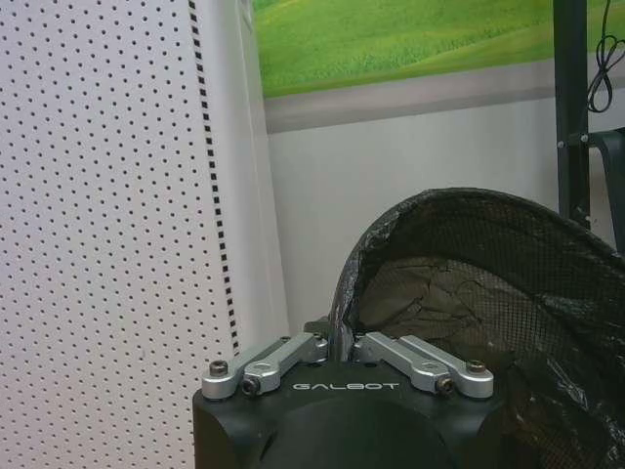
How far from the surface at (421,329) is the surface at (568,248)? (Unit: inches) 4.5 in
I need to know which of the surface at (177,359) and the surface at (377,234) is farther from the camera. the surface at (177,359)
Estimate the distance from the camera to the surface at (91,342). (Unit: inches) 18.9 in
Need depth of the surface at (568,248) from the camera. (Unit: inches) 10.3 in
quick q: the surface at (72,324) under 25 in from the cam? Return a boolean. true
How far does the camera sit from the surface at (421,329)? (Unit: inches) 11.2 in
Estimate the distance that separates the surface at (377,234) and the surface at (177,359). (Unit: inches) 14.5 in
